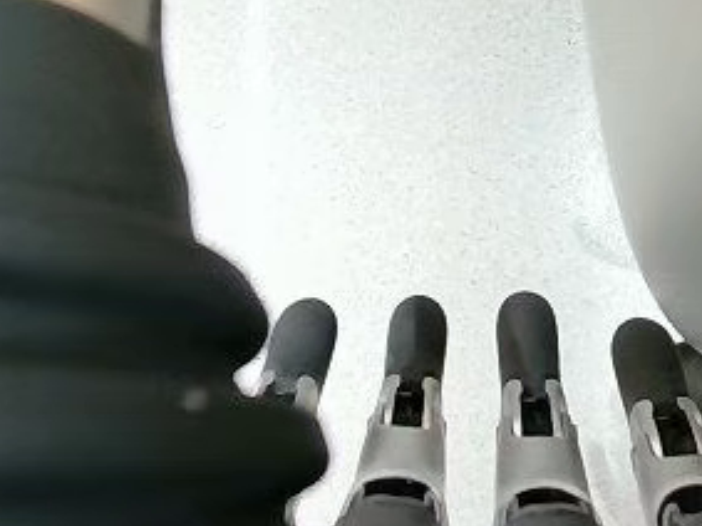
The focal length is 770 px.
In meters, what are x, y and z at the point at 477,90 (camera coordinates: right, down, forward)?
(0.108, -0.147, 0.643)

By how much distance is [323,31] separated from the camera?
2.321 ft

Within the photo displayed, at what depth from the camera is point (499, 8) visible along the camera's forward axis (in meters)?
0.642

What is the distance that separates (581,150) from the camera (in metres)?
0.603

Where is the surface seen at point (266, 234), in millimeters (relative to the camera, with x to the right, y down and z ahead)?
(-73, -27, 709)

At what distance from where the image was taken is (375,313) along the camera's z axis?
0.661 meters

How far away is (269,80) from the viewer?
28.55 inches

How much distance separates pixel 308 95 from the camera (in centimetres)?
70.8

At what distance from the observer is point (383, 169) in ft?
2.199

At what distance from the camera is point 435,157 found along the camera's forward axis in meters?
0.653

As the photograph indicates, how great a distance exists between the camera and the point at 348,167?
0.684 meters

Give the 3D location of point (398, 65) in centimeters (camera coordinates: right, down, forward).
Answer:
(4.2, -17.5, 67.5)
